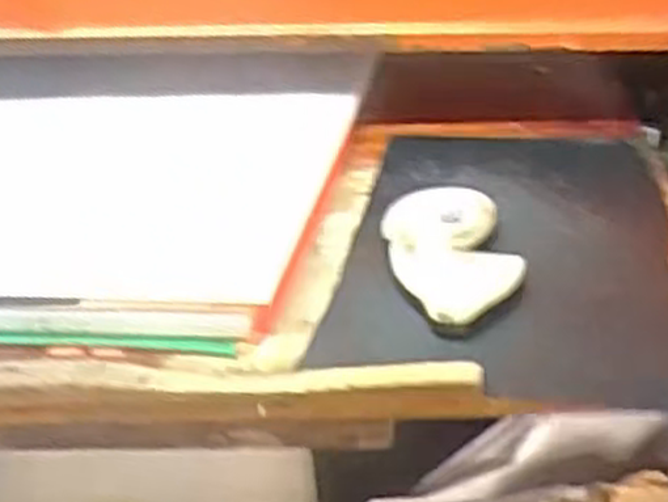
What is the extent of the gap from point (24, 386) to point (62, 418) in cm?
3.5

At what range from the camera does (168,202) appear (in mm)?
1245

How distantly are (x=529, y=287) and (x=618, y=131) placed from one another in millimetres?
395

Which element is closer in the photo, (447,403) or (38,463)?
(447,403)

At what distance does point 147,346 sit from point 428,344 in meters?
0.225

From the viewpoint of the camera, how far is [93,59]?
3.925 feet

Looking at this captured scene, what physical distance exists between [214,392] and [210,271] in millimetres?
574

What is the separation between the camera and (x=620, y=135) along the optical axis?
111.7 centimetres

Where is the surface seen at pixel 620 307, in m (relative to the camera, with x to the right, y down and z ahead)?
(0.233, 0.046, 0.793)

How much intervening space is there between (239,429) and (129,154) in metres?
0.556

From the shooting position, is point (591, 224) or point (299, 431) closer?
point (299, 431)

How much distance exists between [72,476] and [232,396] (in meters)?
0.831

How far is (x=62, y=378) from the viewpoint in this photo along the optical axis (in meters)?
0.737

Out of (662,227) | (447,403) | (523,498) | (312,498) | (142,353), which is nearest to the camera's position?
(447,403)

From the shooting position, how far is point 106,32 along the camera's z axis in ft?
3.577

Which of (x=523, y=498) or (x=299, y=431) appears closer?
(x=299, y=431)

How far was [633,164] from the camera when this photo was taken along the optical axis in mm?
1022

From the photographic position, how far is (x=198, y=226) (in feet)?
4.148

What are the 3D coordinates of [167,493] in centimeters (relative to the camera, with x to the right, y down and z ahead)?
(-23.7, 34.8, 147.4)

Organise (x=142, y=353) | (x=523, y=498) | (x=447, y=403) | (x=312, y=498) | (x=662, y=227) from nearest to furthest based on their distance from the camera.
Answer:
(x=447, y=403) → (x=142, y=353) → (x=662, y=227) → (x=523, y=498) → (x=312, y=498)

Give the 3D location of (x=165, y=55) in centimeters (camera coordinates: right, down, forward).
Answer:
(-18.7, -21.9, 115.4)

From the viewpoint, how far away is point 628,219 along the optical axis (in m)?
0.917

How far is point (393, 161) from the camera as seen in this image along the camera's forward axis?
1094 mm
